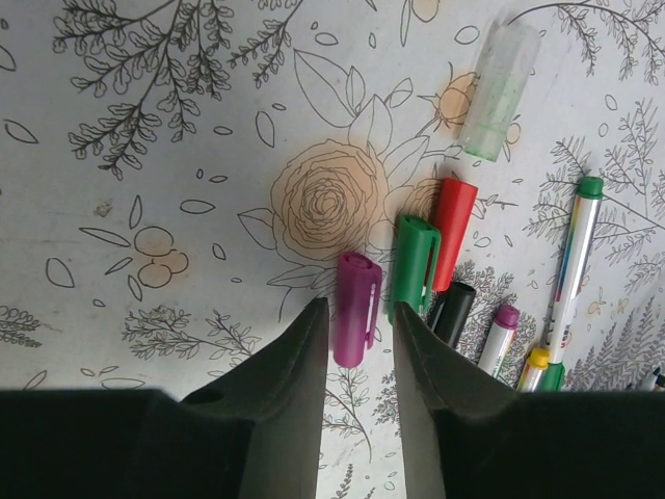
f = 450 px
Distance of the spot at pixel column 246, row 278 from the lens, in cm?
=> Roughly 13.7 centimetres
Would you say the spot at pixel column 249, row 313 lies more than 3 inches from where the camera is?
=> Yes
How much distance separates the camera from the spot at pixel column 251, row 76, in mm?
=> Roughly 115 millimetres
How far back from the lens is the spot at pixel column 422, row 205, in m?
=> Roughly 0.156 metres
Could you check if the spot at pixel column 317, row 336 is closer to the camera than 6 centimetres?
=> No
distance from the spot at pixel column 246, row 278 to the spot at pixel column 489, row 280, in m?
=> Roughly 0.108 metres
